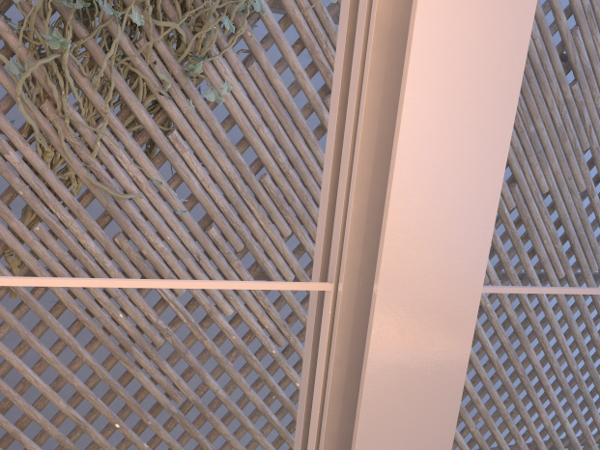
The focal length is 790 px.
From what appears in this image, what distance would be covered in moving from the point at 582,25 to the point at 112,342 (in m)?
2.05

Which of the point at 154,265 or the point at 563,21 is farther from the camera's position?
the point at 563,21

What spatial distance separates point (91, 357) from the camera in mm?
2405

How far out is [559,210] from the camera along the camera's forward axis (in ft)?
11.3

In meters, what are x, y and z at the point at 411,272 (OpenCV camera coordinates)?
(0.13, 0.06, 0.98)

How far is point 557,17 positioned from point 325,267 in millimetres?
2478

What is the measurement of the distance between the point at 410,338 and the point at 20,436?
1.69m

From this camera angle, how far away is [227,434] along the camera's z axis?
8.82 ft

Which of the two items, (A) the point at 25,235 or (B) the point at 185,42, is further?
(B) the point at 185,42

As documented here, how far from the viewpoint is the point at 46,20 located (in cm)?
222

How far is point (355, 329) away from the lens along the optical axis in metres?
1.04

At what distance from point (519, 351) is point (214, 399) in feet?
4.79

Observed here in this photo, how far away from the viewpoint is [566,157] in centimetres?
344

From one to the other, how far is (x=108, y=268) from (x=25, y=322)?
147cm

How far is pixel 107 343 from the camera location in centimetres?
243

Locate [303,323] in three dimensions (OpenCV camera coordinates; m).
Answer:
(0.02, 0.32, 2.83)

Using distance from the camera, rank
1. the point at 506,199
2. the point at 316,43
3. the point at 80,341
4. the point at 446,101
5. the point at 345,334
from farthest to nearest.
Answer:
1. the point at 80,341
2. the point at 506,199
3. the point at 316,43
4. the point at 345,334
5. the point at 446,101

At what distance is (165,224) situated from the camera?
8.26ft

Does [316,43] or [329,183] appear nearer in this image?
[329,183]

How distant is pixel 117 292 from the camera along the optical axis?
2.44m

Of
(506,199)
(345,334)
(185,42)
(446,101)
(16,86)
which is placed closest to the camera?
(446,101)

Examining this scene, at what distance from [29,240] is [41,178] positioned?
0.56 ft

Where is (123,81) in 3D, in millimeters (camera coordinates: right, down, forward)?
(-487, -370, 2420)
